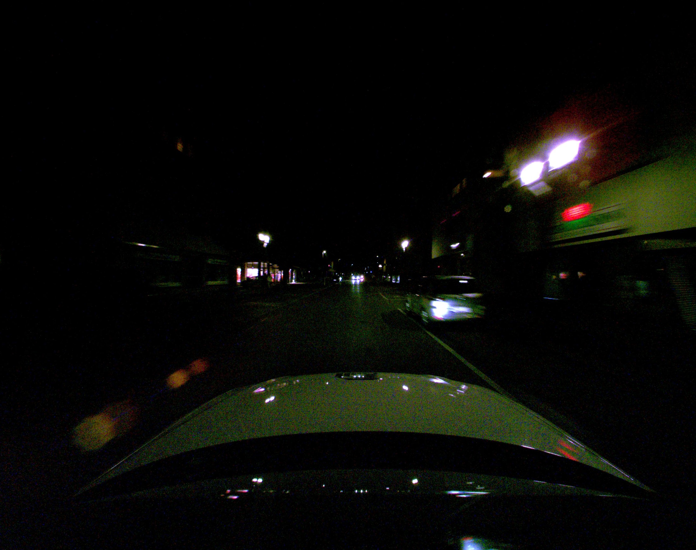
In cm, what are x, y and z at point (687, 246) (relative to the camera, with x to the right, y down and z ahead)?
(779, -62, 607)

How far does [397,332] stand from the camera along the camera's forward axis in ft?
23.1

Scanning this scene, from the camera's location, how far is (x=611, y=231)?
24.7 ft

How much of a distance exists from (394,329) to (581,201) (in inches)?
296

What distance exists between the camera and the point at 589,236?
8228 mm

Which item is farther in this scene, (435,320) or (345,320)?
(345,320)

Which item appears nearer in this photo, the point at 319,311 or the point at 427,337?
the point at 427,337

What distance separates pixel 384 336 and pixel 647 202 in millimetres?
7480

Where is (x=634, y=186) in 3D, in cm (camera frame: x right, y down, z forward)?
(750, -228, 693)

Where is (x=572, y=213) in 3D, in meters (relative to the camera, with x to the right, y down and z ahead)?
(7.32, -1.98, 8.67)

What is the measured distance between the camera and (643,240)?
6.80m

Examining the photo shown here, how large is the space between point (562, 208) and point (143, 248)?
816 inches

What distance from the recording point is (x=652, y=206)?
650cm

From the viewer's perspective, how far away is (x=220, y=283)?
76.1 feet

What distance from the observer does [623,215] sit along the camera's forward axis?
23.3 ft

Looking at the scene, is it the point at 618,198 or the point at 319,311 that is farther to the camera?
the point at 319,311

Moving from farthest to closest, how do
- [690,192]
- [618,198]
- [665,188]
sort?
[618,198] → [665,188] → [690,192]

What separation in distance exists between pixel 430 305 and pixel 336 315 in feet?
13.3

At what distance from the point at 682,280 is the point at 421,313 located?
242 inches

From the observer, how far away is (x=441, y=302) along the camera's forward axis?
7075 mm

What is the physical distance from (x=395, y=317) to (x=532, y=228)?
7.01 m

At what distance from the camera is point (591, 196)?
26.8 ft

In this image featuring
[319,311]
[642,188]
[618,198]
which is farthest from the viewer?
[319,311]
